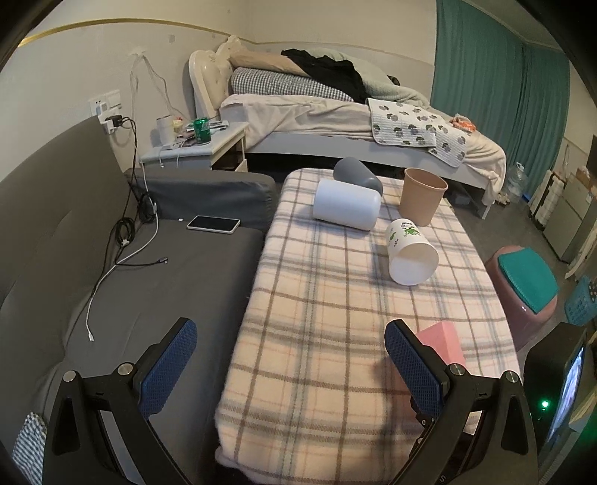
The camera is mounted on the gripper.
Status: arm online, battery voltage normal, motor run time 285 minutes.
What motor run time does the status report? 285 minutes
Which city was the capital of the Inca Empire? Cusco
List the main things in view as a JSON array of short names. ["sofa", "phone", "cables", "table", "plaid cloth", "cups", "pink object", "bed", "bedside table", "curtains", "gripper fingers"]
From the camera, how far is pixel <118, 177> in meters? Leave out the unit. 0.58
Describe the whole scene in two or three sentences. A two-fingered gripper is held over a table covered with a plaid cloth, with several cups and a pink object on it. A grey sofa with a phone and tangled cables is on the left. Behind them are a bed piled with bedding, a small bedside table and teal curtains.
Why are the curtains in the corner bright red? They aren't red; they're teal.
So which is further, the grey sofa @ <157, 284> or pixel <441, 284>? grey sofa @ <157, 284>
